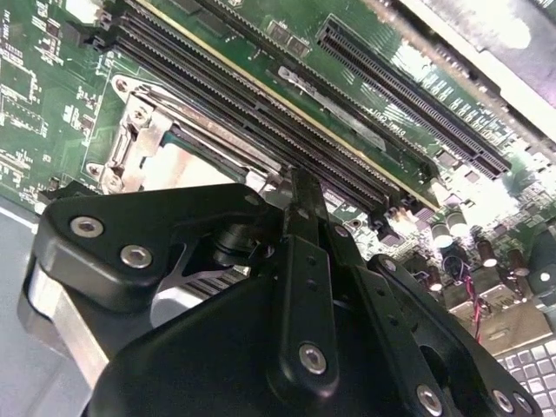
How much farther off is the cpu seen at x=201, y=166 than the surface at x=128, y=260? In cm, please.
Roughly 9.2 cm.
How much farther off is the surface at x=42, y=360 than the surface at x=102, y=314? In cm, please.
Roughly 10.8 cm.
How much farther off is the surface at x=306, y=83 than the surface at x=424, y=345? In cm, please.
Roughly 3.6 cm.
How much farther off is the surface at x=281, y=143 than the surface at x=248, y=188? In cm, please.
Roughly 2.8 cm.
